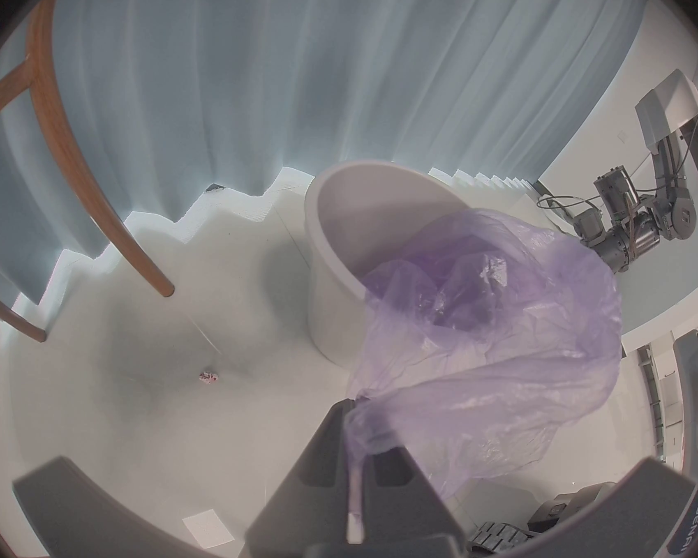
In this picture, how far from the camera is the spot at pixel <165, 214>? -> roughly 13.7 inches
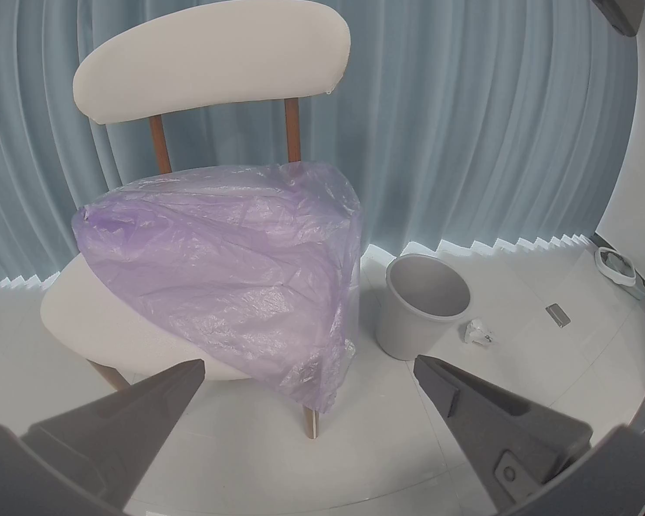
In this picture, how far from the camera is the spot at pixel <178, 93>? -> roughly 12.1 inches
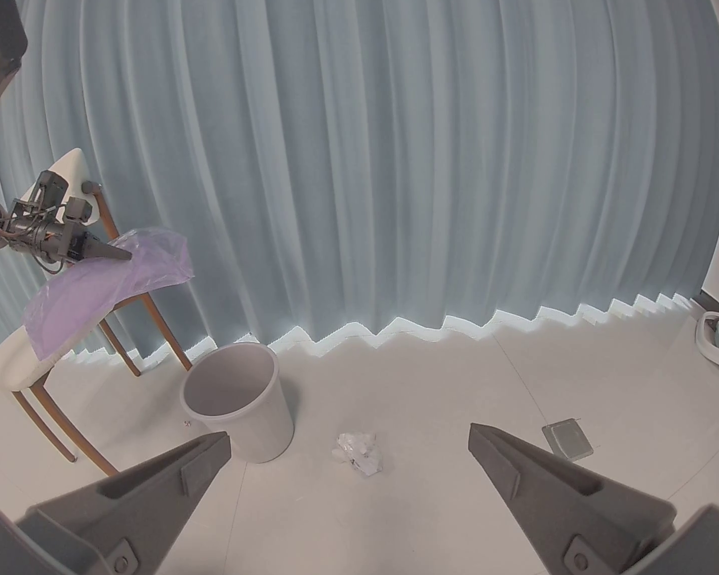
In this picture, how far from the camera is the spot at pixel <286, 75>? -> roughly 21.1 inches
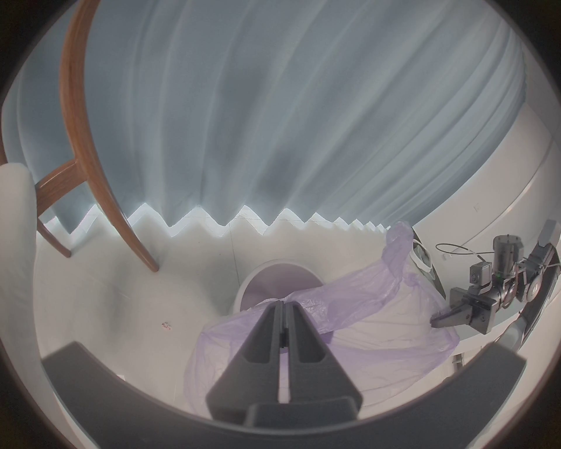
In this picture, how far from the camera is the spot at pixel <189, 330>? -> roughly 13.4 inches
